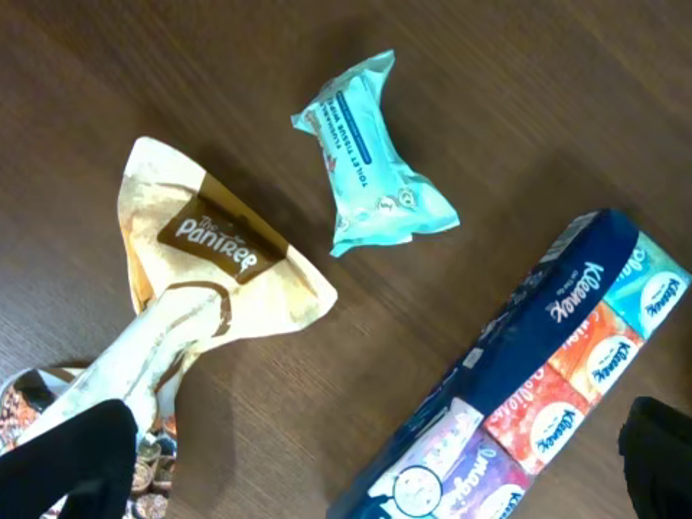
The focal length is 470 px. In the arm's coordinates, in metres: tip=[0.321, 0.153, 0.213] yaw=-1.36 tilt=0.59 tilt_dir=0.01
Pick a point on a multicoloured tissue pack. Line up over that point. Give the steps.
Multicoloured tissue pack: pixel (493, 423)
Spot straight below the gripper: (350, 349)
Offset right in the image ≈ 0.080 m
Offset up in the image ≈ -0.037 m
Image right, in the arm's axes = (cos(yaw), sin(yaw)) = (cos(-1.36), sin(-1.36)) = (0.209, -0.978)
Image up, in the arm's axes = (-sin(yaw), cos(yaw)) = (0.978, 0.209)
Move = offset right · image right + offset up · image up = 0.080 · (0.209, -0.978) + (-0.037) · (0.978, 0.209) = (-0.019, -0.086) m
Target = tip + move = (0.321, 0.153) + (-0.019, -0.086) = (0.302, 0.067) m
Length of the move = √((-0.019)² + (-0.086)²) = 0.088 m
Lined up before moving (within 0.02 m)? 0.088 ≥ 0.02, so no
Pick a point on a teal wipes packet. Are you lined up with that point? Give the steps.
Teal wipes packet: pixel (391, 206)
Spot straight below the gripper: (350, 349)
Offset right in the image ≈ 0.020 m
Offset up in the image ≈ 0.089 m
Image right, in the arm's axes = (cos(yaw), sin(yaw)) = (cos(-1.36), sin(-1.36)) = (0.209, -0.978)
Image up, in the arm's axes = (-sin(yaw), cos(yaw)) = (0.978, 0.209)
Move = offset right · image right + offset up · image up = 0.020 · (0.209, -0.978) + 0.089 · (0.978, 0.209) = (0.091, -0.001) m
Target = tip + move = (0.321, 0.153) + (0.091, -0.001) = (0.412, 0.152) m
Length of the move = √(0.091² + (-0.001)²) = 0.091 m
Lined up (within 0.02 m)? 0.091 ≥ 0.02, so no
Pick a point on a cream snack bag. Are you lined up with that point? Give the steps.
Cream snack bag: pixel (228, 287)
Spot straight below the gripper: (350, 349)
Offset right in the image ≈ -0.074 m
Offset up in the image ≈ 0.038 m
Image right, in the arm's axes = (cos(yaw), sin(yaw)) = (cos(-1.36), sin(-1.36)) = (0.209, -0.978)
Image up, in the arm's axes = (-sin(yaw), cos(yaw)) = (0.978, 0.209)
Move = offset right · image right + offset up · image up = -0.074 · (0.209, -0.978) + 0.038 · (0.978, 0.209) = (0.022, 0.080) m
Target = tip + move = (0.321, 0.153) + (0.022, 0.080) = (0.343, 0.233) m
Length of the move = √(0.022² + 0.080²) = 0.083 m
Lined up (within 0.02 m)? 0.083 ≥ 0.02, so no
